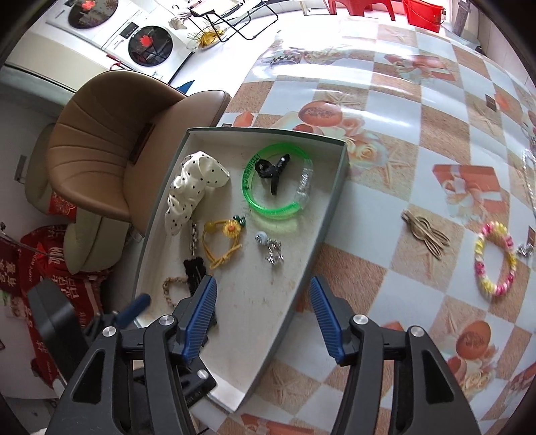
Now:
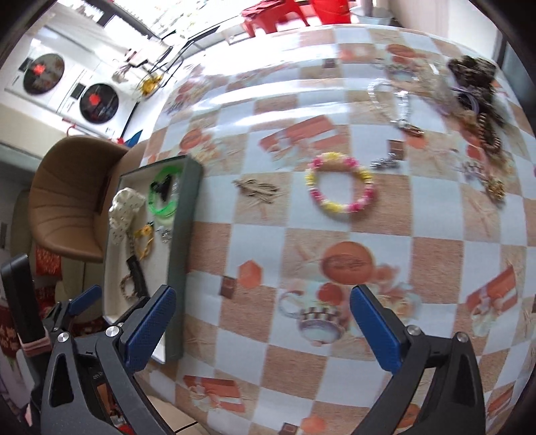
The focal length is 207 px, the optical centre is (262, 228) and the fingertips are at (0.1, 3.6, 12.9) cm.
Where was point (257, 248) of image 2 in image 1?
[409, 310]
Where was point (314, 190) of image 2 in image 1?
[480, 261]
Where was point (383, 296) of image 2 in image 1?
[480, 370]
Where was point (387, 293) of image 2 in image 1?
[483, 369]
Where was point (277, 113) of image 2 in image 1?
[449, 138]
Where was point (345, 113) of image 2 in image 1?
[507, 178]
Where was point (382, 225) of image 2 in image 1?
[505, 310]
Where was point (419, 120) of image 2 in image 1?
out of view
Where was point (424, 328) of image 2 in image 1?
out of view
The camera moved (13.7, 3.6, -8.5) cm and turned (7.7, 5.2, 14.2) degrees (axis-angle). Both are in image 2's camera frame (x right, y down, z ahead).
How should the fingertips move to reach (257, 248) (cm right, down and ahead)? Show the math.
Same point in image 1: (409, 310)
Lens distortion: too large to triangulate
Estimated depth ≈ 22.4 cm
Right of the camera = (x - centre x) × depth / focal length = (257 - 262) × 22.4 / 207 = -0.5 cm
Down from the camera = (y - centre y) × depth / focal length = (248 - 228) × 22.4 / 207 = 2.2 cm
Offset = (right, down, depth) - fingertips = (-0.5, 2.2, 22.4) - (0.1, 3.6, 12.9) = (-0.6, -1.4, 9.5) cm
Between the fingers? no
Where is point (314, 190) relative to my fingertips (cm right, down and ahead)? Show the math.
Same point in image 1: (480, 261)
Lens distortion: too large to triangulate
Estimated depth ≈ 20.3 cm
Right of the camera ≈ 5.3 cm
Down from the camera ≈ -3.9 cm
Offset = (right, down, depth) - fingertips = (5.3, -3.9, 20.3) - (0.1, 3.6, 12.9) = (5.2, -7.5, 7.4) cm
Between the fingers? no
